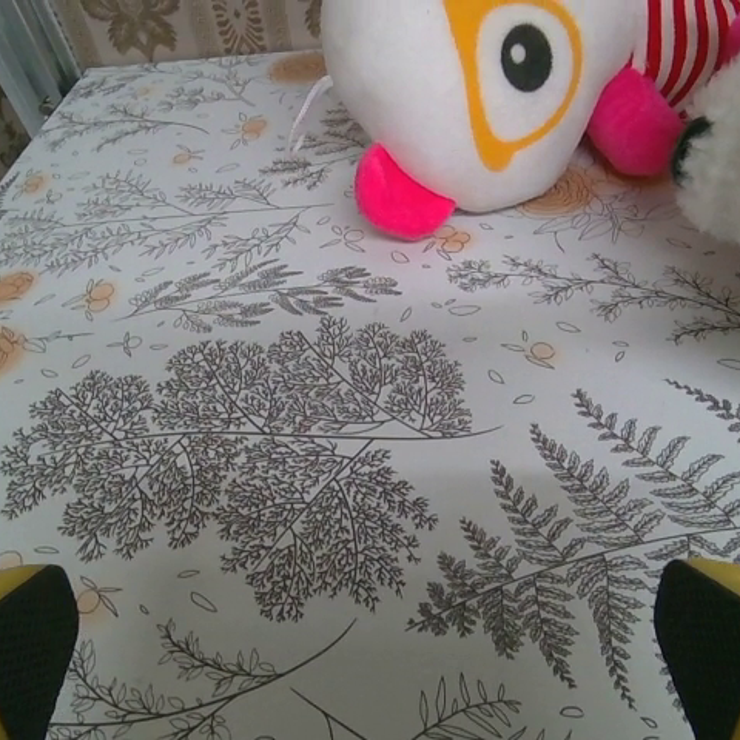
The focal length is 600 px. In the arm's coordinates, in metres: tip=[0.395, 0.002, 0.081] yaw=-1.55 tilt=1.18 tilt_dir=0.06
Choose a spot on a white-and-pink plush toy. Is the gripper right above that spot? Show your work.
White-and-pink plush toy: at (501, 77)
Where the gripper would land: (391, 696)
Gap right in the image ≈ 0.051 m
Gap up in the image ≈ 0.174 m
Image right, in the arm's axes = (cos(yaw), sin(yaw)) = (cos(-1.55), sin(-1.55)) = (0.021, -1.000)
Image up, in the arm's axes = (-sin(yaw), cos(yaw)) = (1.000, 0.021)
Move = gap right × image right + gap up × image up = 0.051 × (0.021, -1.000) + 0.174 × (1.000, 0.021) = (0.175, -0.047) m
New position = tip + move = (0.395, 0.002) + (0.175, -0.047) = (0.570, -0.045) m
Distance to move = √(0.175² + (-0.047)²) = 0.181 m
Lined up (within 0.02 m)? 0.181 ≥ 0.02, so no
